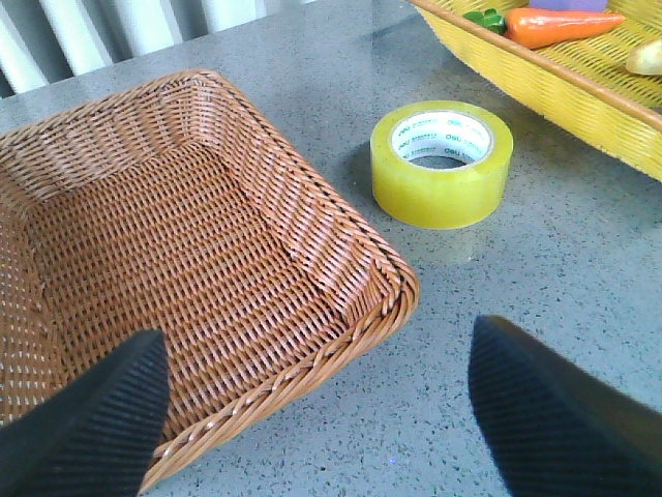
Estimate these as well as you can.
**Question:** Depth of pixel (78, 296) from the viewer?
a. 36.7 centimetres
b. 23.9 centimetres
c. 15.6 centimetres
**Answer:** a

